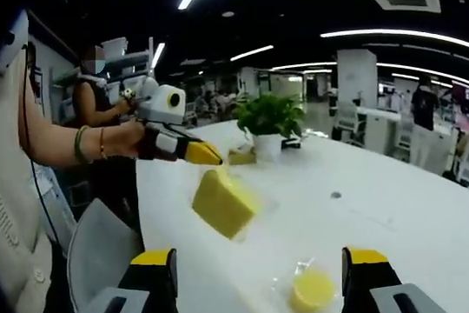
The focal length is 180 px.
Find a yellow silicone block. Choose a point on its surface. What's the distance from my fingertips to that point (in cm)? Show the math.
Where the fingertips would meet: at (273, 245), depth ~ 12.8 cm
Yellow silicone block: at (227, 205), depth ~ 24.1 cm
Forward = object depth - fingertip depth = 24.1 - 12.8 = 11.3 cm
Right of the fingertips ~ -5.3 cm
Down from the fingertips ~ -0.8 cm
Total distance = sqrt(forward**2 + right**2 + down**2) = sqrt(11.3**2 + (-5.3)**2 + (-0.8)**2) = 12.5 cm
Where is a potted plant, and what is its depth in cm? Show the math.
Position in the image: (271, 116)
Edges: (252, 135), (298, 107)
Size in the image = sqrt((298 - 252)**2 + (135 - 107)**2) = 54 px
Real size ~ 26.1 cm
Depth = focal length * real size / size in the image = 180 * 26.1 / 54 = 87.0 cm
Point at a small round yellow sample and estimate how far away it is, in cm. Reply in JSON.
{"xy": [312, 295], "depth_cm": 25.2}
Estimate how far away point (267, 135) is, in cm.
84.6
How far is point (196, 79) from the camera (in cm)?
509.7
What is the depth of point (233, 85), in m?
5.310
